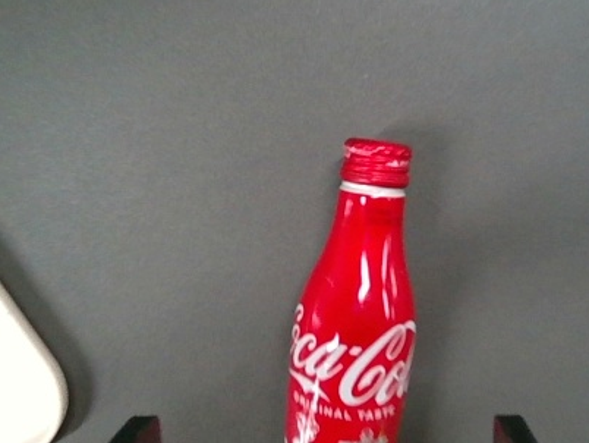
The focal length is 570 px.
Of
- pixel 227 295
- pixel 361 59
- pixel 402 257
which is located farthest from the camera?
pixel 227 295

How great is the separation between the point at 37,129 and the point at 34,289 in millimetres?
75

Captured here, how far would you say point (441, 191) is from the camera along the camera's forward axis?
0.251 m

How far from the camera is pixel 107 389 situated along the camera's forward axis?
28.3cm

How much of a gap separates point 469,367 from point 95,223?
18.7 cm

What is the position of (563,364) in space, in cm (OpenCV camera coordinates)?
(12.8, 6.8, 25.5)

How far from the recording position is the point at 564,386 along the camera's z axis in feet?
0.841

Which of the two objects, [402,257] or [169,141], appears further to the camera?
[169,141]

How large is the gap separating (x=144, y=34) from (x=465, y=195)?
159mm

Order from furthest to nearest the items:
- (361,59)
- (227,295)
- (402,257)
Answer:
(227,295) → (361,59) → (402,257)

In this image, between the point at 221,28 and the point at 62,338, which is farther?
the point at 62,338

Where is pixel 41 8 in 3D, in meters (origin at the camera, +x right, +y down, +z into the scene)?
(-0.110, -0.093, 0.261)

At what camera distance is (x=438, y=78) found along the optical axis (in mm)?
244

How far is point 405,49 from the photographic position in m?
0.244

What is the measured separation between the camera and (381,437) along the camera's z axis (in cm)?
22.3

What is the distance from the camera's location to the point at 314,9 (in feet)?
0.808

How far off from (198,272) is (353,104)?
105 mm

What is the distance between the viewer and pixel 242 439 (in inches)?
10.99

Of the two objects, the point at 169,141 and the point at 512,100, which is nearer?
the point at 512,100

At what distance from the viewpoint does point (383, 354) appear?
0.213 meters

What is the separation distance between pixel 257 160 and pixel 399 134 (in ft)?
0.213

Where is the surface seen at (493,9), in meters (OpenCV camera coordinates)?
(0.086, -0.092, 0.237)

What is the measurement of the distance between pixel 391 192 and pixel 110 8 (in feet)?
0.487
